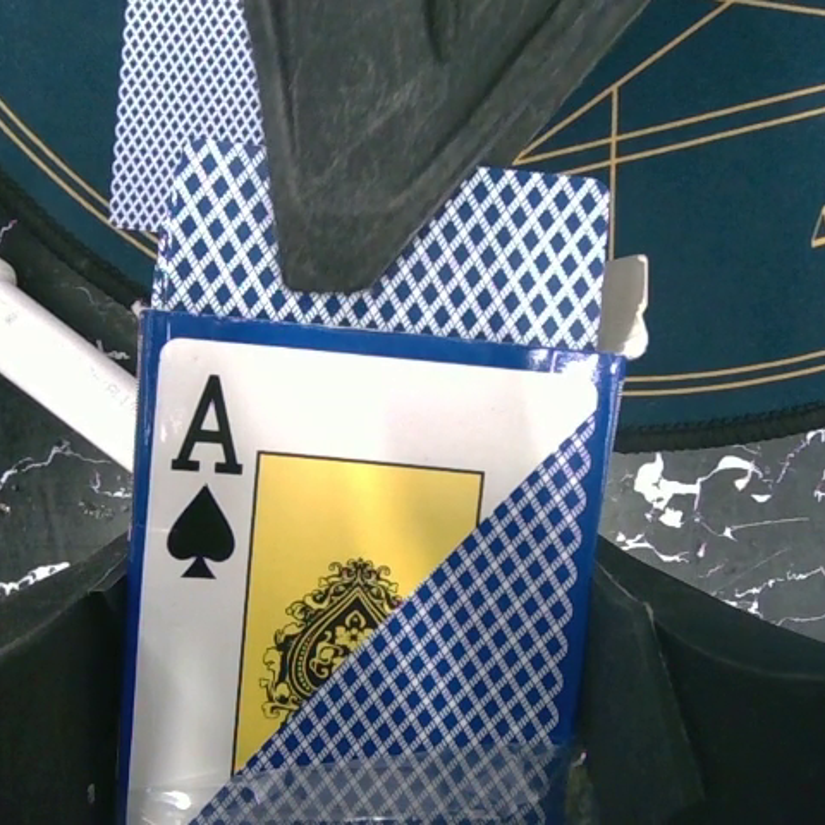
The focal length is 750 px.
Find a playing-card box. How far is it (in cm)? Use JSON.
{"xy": [370, 464], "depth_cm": 10.1}
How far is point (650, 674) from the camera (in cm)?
8.0
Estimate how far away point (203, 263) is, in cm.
10.2
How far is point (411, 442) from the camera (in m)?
0.101
